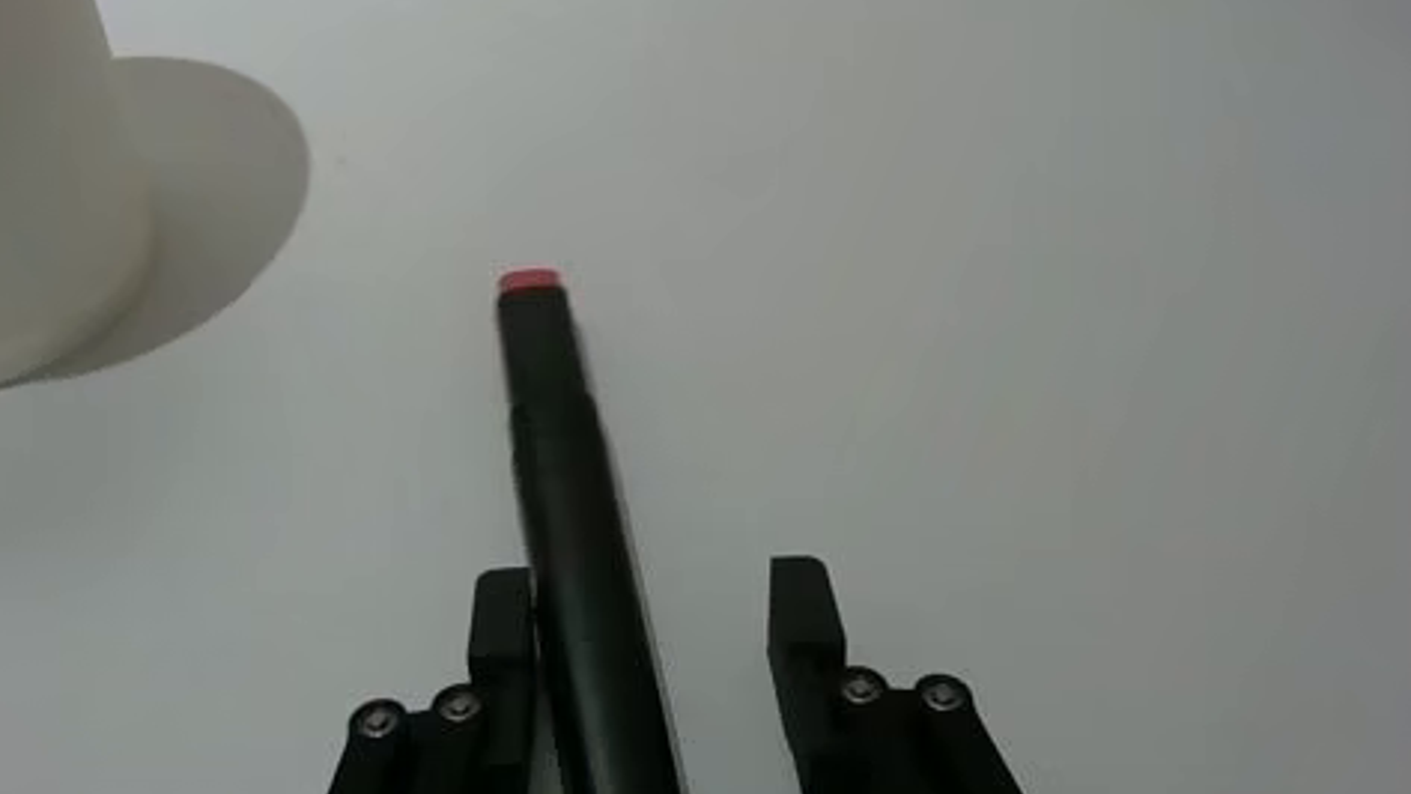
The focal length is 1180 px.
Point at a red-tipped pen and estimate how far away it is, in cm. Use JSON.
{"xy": [568, 467], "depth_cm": 17.1}
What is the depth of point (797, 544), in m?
0.20
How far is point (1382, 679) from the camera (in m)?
0.19
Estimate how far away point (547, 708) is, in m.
0.16
